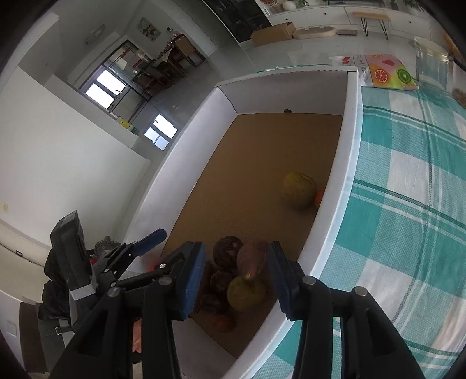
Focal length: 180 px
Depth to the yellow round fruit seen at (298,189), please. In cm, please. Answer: Roughly 22.8 cm from the viewpoint.
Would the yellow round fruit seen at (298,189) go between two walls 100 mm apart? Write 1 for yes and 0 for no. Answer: 1
